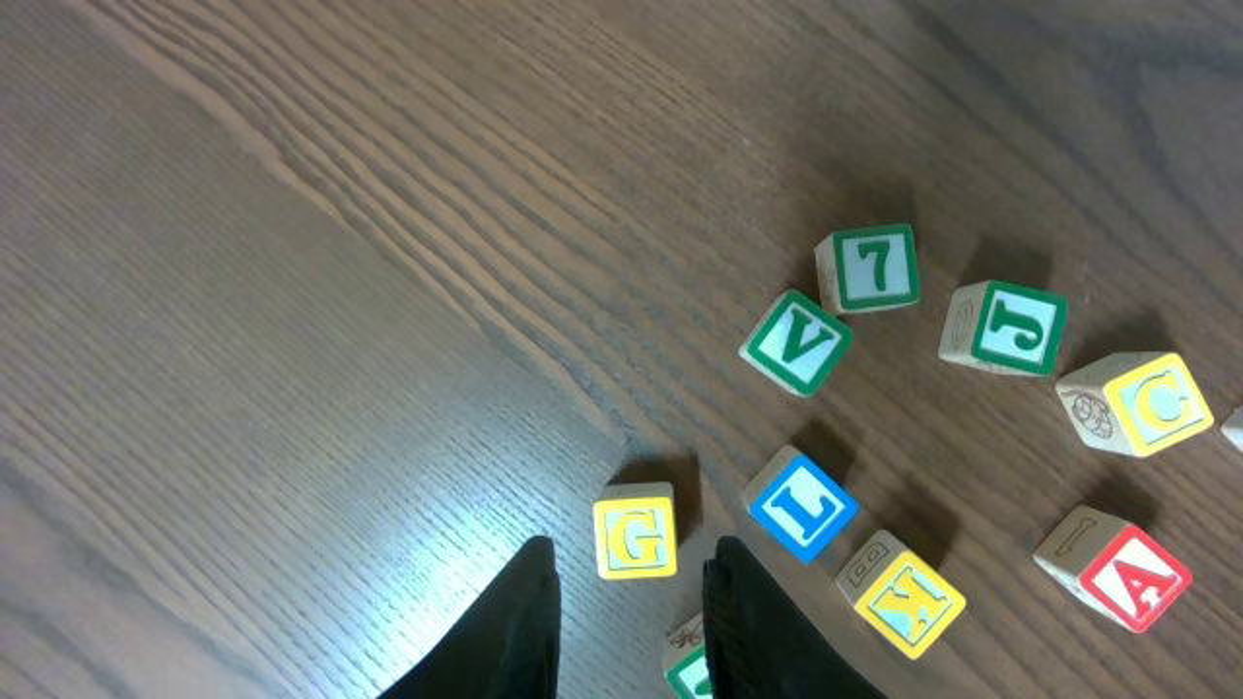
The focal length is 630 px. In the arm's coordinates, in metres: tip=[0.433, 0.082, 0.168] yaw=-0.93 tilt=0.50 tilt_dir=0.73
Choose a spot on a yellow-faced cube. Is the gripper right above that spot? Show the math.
Yellow-faced cube: pixel (632, 511)
Going straight down, the gripper lands at: (644, 447)
Offset right in the picture ≈ -0.003 m
Offset up in the picture ≈ -0.021 m
Picture right, in the arm's axes = (cos(yaw), sin(yaw)) = (cos(-0.93), sin(-0.93)) = (0.598, -0.802)
Picture up, in the arm's axes = (-sin(yaw), cos(yaw)) = (0.802, 0.598)
Move = offset right × picture right + offset up × picture up = -0.003 × (0.598, -0.802) + (-0.021) × (0.802, 0.598) = (-0.019, -0.010) m
Target = tip + move = (0.433, 0.082) + (-0.019, -0.010) = (0.414, 0.072) m
Distance to move = √((-0.019)² + (-0.010)²) = 0.021 m
Lined up (within 0.02 m)? 0.021 ≥ 0.02, so no
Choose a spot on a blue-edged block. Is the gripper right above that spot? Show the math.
Blue-edged block: pixel (801, 505)
Going straight down, the gripper lands at: (644, 447)
Offset right in the picture ≈ 0.059 m
Offset up in the picture ≈ -0.018 m
Picture right, in the arm's axes = (cos(yaw), sin(yaw)) = (cos(-0.93), sin(-0.93)) = (0.598, -0.802)
Picture up, in the arm's axes = (-sin(yaw), cos(yaw)) = (0.802, 0.598)
Move = offset right × picture right + offset up × picture up = 0.059 × (0.598, -0.802) + (-0.018) × (0.802, 0.598) = (0.021, -0.058) m
Target = tip + move = (0.433, 0.082) + (0.021, -0.058) = (0.454, 0.024) m
Distance to move = √(0.021² + (-0.058)²) = 0.062 m
Lined up (within 0.02 m)? 0.062 ≥ 0.02, so no
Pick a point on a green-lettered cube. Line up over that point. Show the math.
Green-lettered cube: pixel (797, 346)
Going straight down, the gripper lands at: (644, 447)
Offset right in the picture ≈ 0.058 m
Offset up in the picture ≈ 0.041 m
Picture right, in the arm's axes = (cos(yaw), sin(yaw)) = (cos(-0.93), sin(-0.93)) = (0.598, -0.802)
Picture up, in the arm's axes = (-sin(yaw), cos(yaw)) = (0.802, 0.598)
Move = offset right × picture right + offset up × picture up = 0.058 × (0.598, -0.802) + 0.041 × (0.802, 0.598) = (0.068, -0.022) m
Target = tip + move = (0.433, 0.082) + (0.068, -0.022) = (0.501, 0.060) m
Distance to move = √(0.068² + (-0.022)²) = 0.071 m
Lined up to begin with (within 0.02 m)? 0.071 ≥ 0.02, so no
